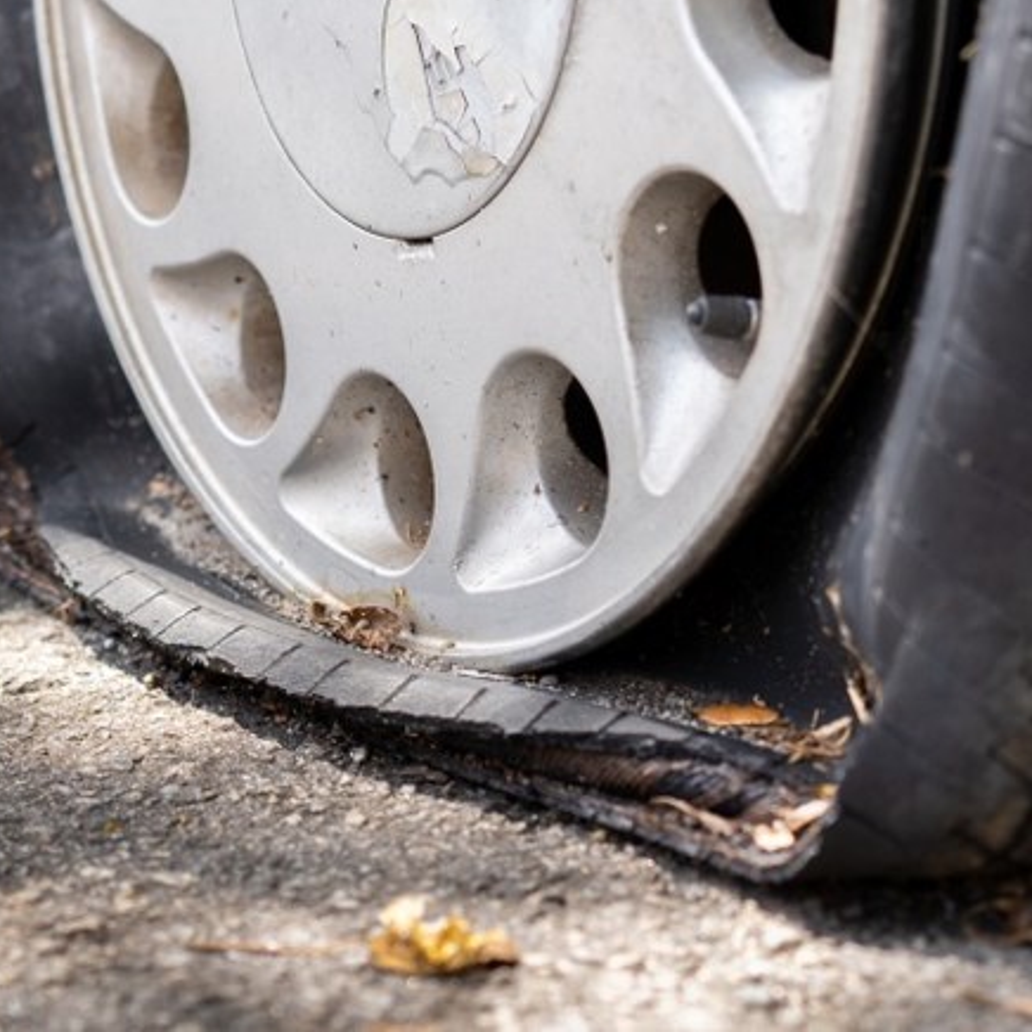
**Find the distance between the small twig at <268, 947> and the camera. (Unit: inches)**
38.2 inches

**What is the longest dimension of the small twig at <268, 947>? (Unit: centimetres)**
4.3 centimetres

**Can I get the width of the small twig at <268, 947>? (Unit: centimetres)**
0.3 centimetres

